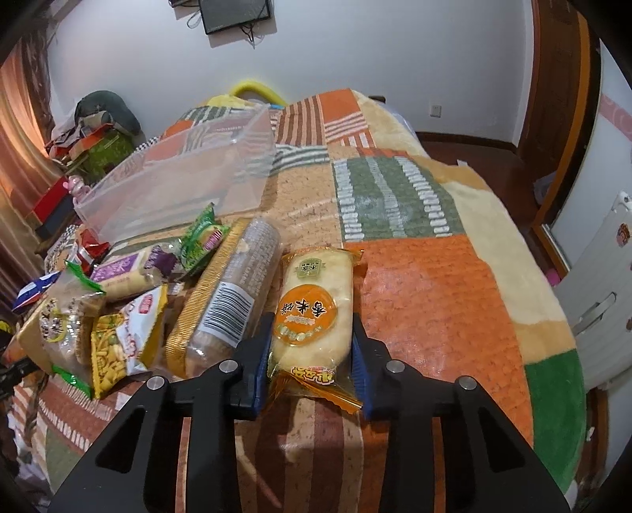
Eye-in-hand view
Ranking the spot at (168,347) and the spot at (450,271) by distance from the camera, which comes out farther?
spot at (450,271)

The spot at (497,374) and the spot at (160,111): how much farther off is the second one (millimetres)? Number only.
1143

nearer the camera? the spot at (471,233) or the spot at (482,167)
spot at (471,233)

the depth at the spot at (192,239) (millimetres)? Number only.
168

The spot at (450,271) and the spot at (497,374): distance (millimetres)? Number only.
74

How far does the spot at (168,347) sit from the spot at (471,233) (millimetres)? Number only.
214

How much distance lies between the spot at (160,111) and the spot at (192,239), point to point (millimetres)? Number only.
1769

